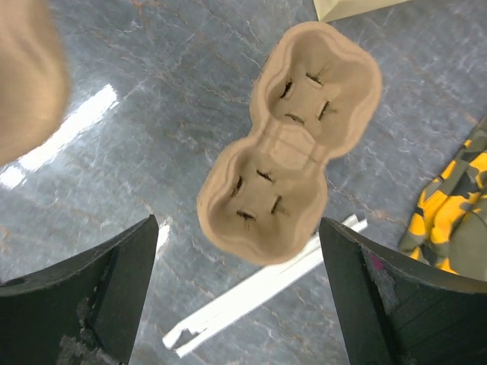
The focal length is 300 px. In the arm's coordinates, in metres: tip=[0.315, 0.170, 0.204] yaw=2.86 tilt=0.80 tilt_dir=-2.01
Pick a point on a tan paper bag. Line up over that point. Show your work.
Tan paper bag: pixel (330, 11)
Going straight down, the gripper lands at: (219, 197)
Error right in the image ≈ 0.119 m
Error up in the image ≈ 0.184 m
Image right, in the arm's axes = (cos(yaw), sin(yaw)) = (cos(2.86), sin(2.86)) = (-0.961, 0.278)
Image up, in the arm's axes = (-sin(yaw), cos(yaw)) = (-0.278, -0.961)
Move = error right × image right + error up × image up = 0.119 × (-0.961, 0.278) + 0.184 × (-0.278, -0.961) = (-0.166, -0.144) m
Goal = tip + move = (0.315, 0.170) + (-0.166, -0.144) = (0.149, 0.026) m
Length of the move = √((-0.166)² + (-0.144)²) = 0.220 m
Lined up to begin with (within 0.02 m)? 0.220 ≥ 0.02, so no
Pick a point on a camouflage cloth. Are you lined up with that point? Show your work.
Camouflage cloth: pixel (452, 194)
Going straight down, the gripper lands at: (219, 197)
Error right in the image ≈ 0.296 m
Error up in the image ≈ -0.012 m
Image right, in the arm's axes = (cos(yaw), sin(yaw)) = (cos(2.86), sin(2.86)) = (-0.961, 0.278)
Image up, in the arm's axes = (-sin(yaw), cos(yaw)) = (-0.278, -0.961)
Move = error right × image right + error up × image up = 0.296 × (-0.961, 0.278) + (-0.012) × (-0.278, -0.961) = (-0.281, 0.094) m
Goal = tip + move = (0.315, 0.170) + (-0.281, 0.094) = (0.034, 0.264) m
Length of the move = √((-0.281)² + 0.094²) = 0.296 m
Lined up (within 0.02 m)? 0.296 ≥ 0.02, so no
